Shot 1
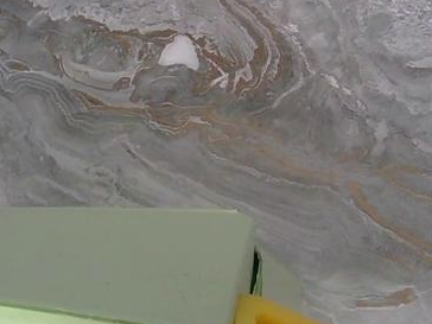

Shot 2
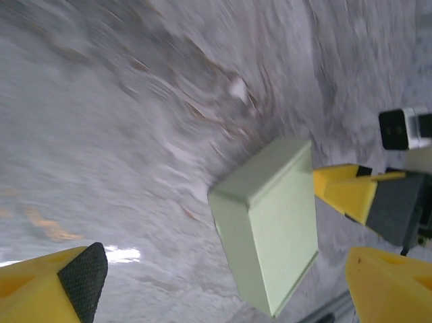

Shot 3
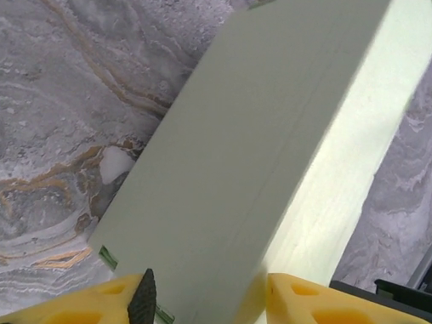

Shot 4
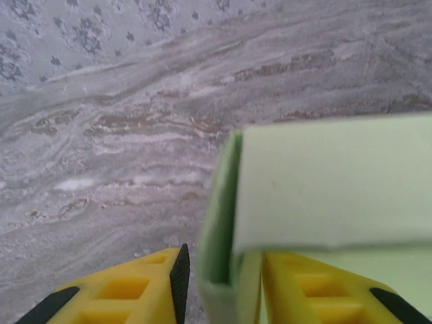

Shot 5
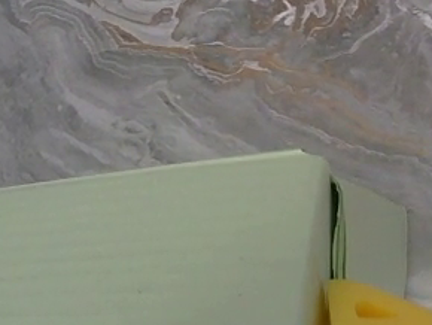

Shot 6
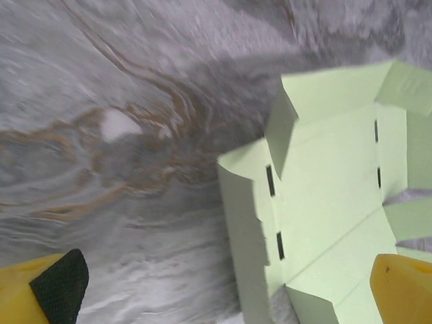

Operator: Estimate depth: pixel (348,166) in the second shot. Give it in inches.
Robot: 11 inches
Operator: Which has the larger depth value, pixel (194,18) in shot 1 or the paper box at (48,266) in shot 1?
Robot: Pixel (194,18) in shot 1
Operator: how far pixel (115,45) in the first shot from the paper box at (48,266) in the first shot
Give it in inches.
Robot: 7 inches
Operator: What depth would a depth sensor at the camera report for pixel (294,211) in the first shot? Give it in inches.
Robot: 8 inches
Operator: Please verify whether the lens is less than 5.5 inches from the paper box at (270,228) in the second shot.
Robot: No
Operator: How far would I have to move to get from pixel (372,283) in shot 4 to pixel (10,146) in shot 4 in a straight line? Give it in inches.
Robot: 13 inches
